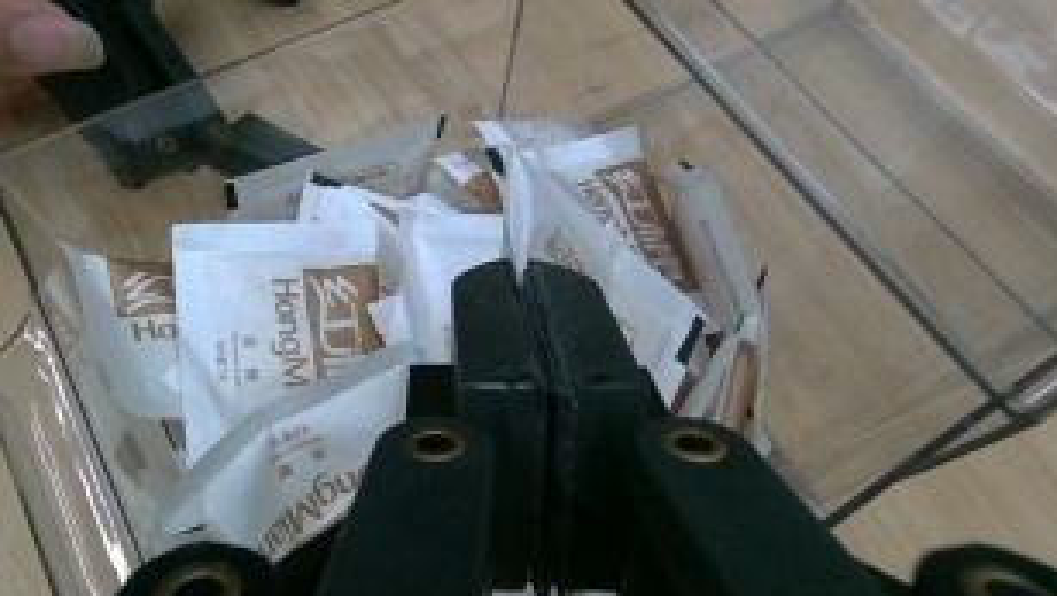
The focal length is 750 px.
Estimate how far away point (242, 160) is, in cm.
20.5
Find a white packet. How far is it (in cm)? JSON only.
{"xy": [273, 280], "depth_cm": 18.0}
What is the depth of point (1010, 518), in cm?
23.2
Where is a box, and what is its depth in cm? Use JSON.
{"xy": [876, 36], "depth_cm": 32.8}
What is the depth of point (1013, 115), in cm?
29.7
